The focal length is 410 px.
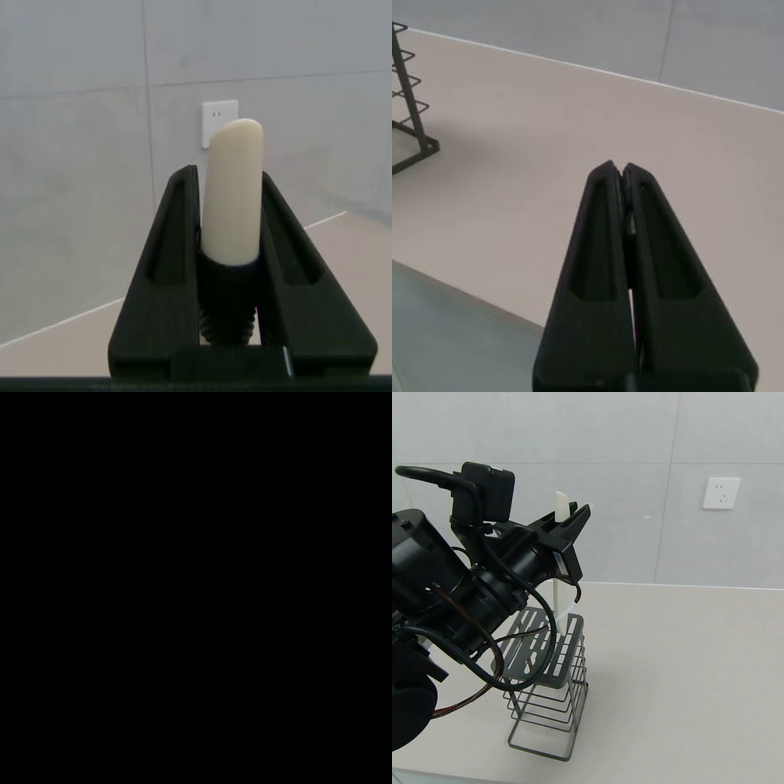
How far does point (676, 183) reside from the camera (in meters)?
0.474

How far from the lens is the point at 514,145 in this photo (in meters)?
0.512

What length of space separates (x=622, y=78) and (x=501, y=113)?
0.702 ft

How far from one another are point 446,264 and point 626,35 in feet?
1.782

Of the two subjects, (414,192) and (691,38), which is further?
(691,38)

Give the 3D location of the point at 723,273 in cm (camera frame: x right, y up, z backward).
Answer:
(12.6, -7.2, -38.4)

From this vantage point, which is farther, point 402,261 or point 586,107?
point 586,107

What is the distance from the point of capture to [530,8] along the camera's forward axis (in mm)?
782

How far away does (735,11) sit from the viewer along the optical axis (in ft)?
2.113

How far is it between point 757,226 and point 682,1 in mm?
424

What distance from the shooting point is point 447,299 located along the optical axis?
1.307 ft

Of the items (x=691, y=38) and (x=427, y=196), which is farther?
(x=691, y=38)

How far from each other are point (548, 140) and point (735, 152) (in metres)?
0.242

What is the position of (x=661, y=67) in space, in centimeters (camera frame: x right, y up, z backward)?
(13.3, 23.5, -73.7)

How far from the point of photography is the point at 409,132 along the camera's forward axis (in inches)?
20.39

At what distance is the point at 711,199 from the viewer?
1.501ft

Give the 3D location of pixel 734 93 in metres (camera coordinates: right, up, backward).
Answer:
(0.258, 0.182, -0.716)

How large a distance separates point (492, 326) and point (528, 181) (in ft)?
0.522

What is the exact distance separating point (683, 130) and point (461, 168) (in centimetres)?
29.4

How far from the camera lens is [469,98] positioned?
0.595 meters

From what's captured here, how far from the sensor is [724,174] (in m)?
0.491
